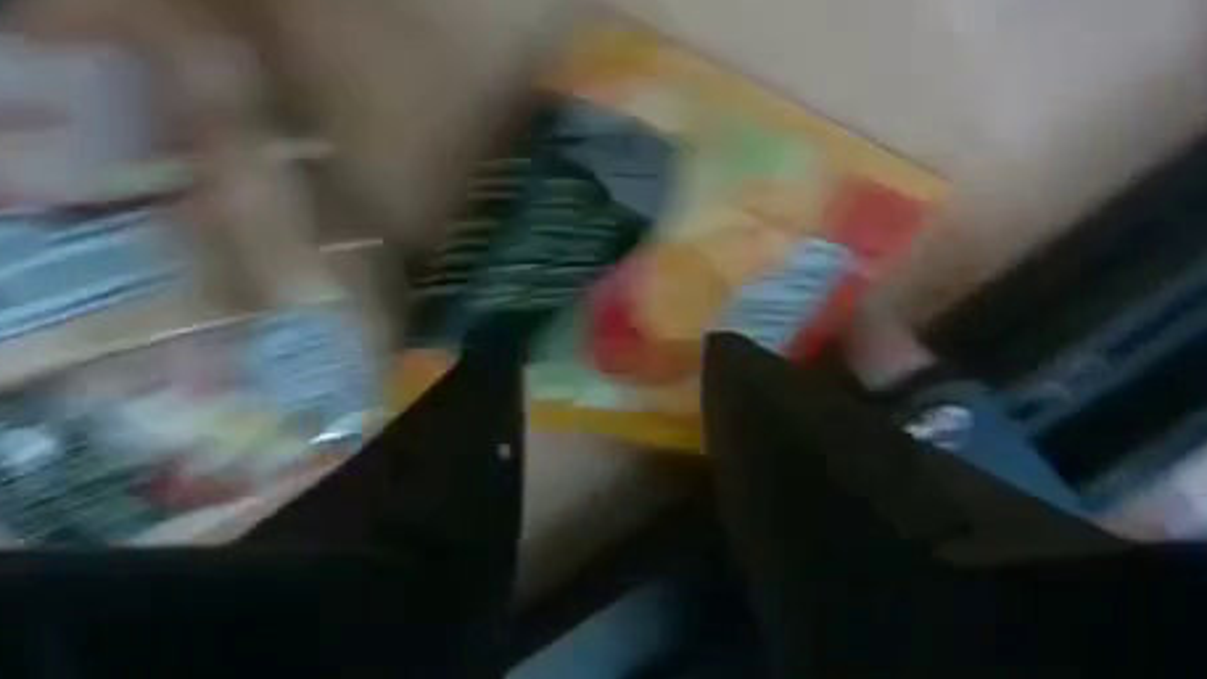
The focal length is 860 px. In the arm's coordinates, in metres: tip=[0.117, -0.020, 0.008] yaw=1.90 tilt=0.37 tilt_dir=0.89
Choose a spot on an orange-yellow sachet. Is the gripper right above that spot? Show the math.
Orange-yellow sachet: at (703, 276)
Where the gripper would land: (581, 265)
Offset right in the picture ~ 0.020 m
Offset up in the picture ~ -0.007 m
Picture right, in the arm's axes = (cos(yaw), sin(yaw)) = (cos(1.90), sin(1.90)) = (-0.323, 0.946)
Picture up, in the arm's axes = (-sin(yaw), cos(yaw)) = (-0.946, -0.323)
Move = offset right * picture right + offset up * picture up = 0.020 * (-0.323, 0.946) + (-0.007) * (-0.946, -0.323) = (0.000, 0.021) m
New position = tip + move = (0.117, -0.020) + (0.000, 0.021) = (0.117, 0.001) m
Distance to move = sqrt(0.000**2 + 0.021**2) = 0.021 m
Lined up (within 0.02 m)? 0.021 >= 0.02, so no
